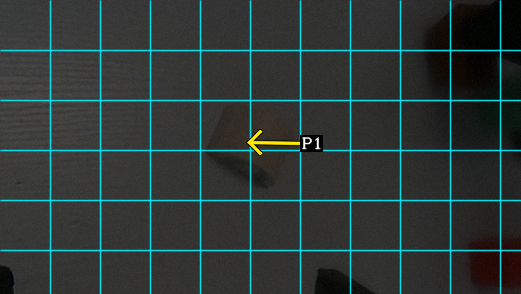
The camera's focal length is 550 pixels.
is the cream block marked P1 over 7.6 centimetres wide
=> Nope
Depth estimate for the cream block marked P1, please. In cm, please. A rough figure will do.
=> 28 centimetres
